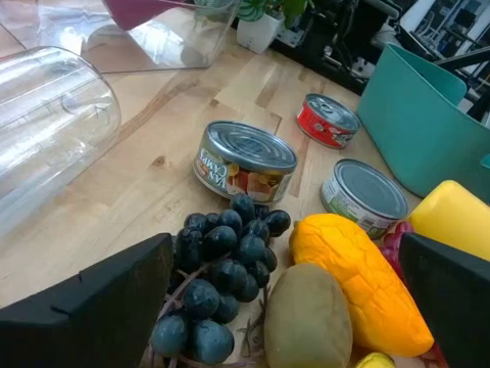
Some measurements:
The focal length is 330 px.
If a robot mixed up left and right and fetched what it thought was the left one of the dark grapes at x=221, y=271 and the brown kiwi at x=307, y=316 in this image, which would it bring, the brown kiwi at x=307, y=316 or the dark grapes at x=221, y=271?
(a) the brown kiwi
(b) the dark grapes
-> a
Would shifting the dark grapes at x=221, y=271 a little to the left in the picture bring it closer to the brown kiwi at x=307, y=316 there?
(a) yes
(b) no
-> b
